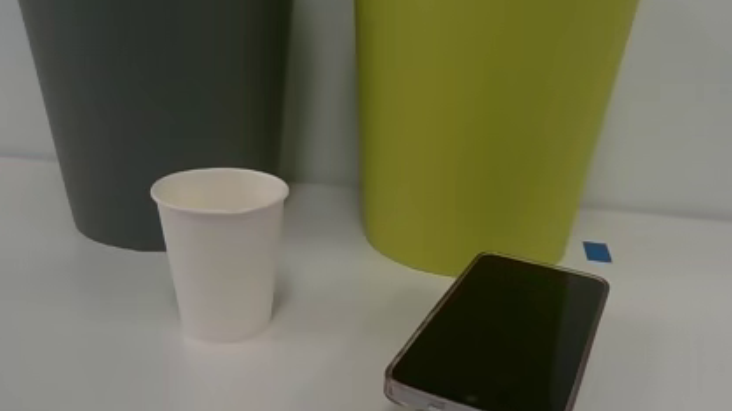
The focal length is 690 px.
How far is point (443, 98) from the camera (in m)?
0.421
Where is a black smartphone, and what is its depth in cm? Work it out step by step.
Position in the image: (505, 343)
Edges: (426, 316), (586, 369)
Apparent size = sqrt((586 - 426)**2 + (369 - 316)**2) = 169 px
Real size ~ 8.1 cm
Depth = focal length * real size / apparent size = 690 * 8.1 / 169 = 33.1 cm
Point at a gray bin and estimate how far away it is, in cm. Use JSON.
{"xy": [147, 56], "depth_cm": 41.4}
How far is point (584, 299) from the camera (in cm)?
37.4
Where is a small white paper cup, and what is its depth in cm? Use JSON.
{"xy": [221, 250], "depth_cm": 35.2}
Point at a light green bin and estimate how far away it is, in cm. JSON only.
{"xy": [492, 76], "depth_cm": 40.7}
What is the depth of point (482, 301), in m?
0.367
